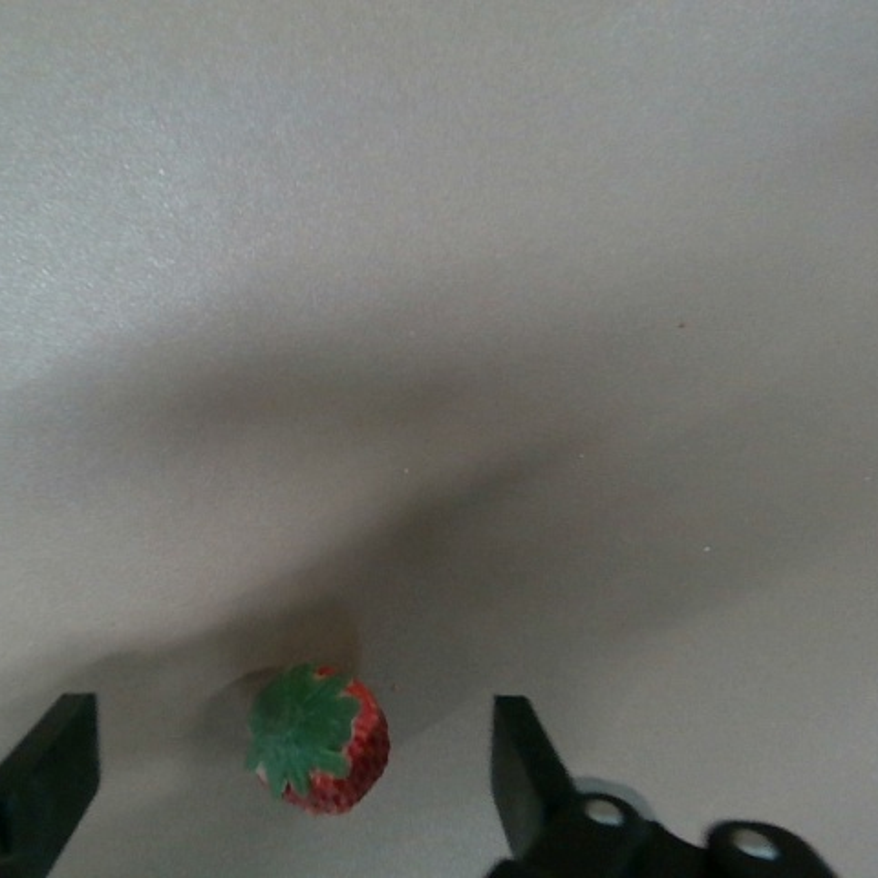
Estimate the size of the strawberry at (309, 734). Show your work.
True size ≈ 3.3 cm
Edge pixels: (253, 708), (383, 769)
Size in pixels = √((383 - 253)² + (769 - 708)²) = 144 px
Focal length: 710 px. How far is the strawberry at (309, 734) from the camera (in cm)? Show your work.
Distance = focal length · true size / size in pixels = 710 · 3.3 / 144 = 16.3 cm
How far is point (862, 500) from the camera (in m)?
0.190
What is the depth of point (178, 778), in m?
0.174
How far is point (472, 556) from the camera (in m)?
0.176
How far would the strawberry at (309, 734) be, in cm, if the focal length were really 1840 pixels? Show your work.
Distance = focal length · true size / size in pixels = 1840 · 3.3 / 144 = 42.2 cm
